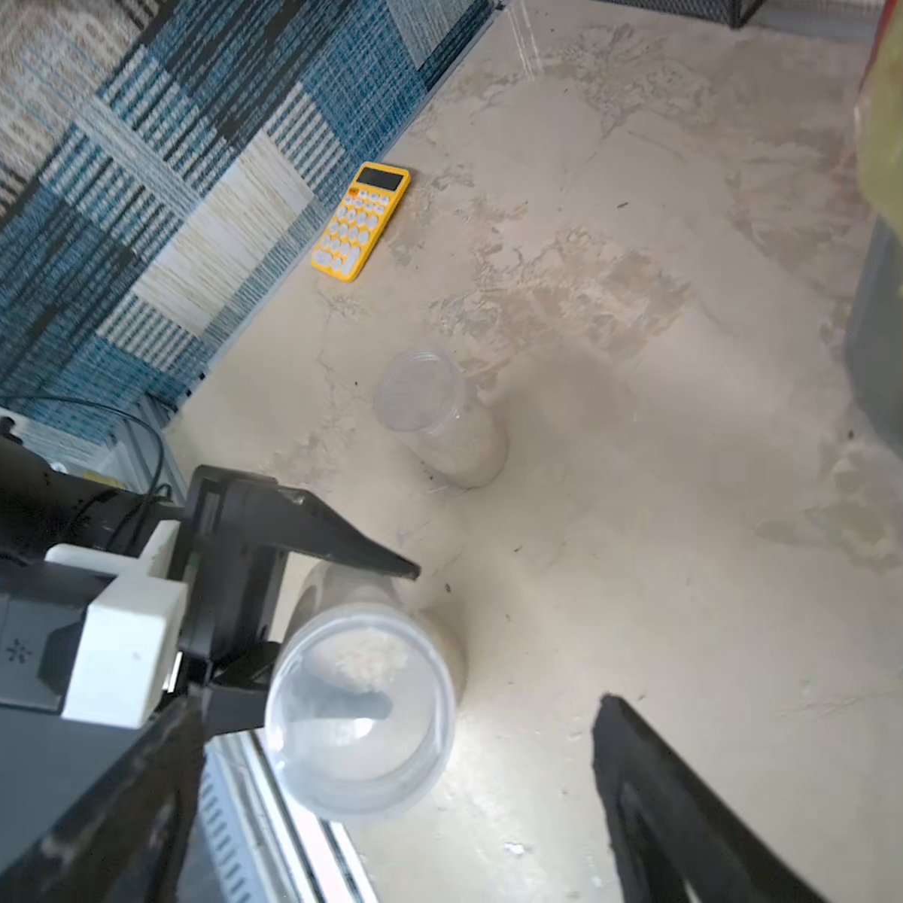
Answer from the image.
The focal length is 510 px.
Measuring in pixels up from the bottom edge of the photo, is the translucent lid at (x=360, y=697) at a greater height than the yellow calculator? -> no
Towing the translucent lid and the yellow calculator away from the lens together, is the yellow calculator the trailing one? -> no
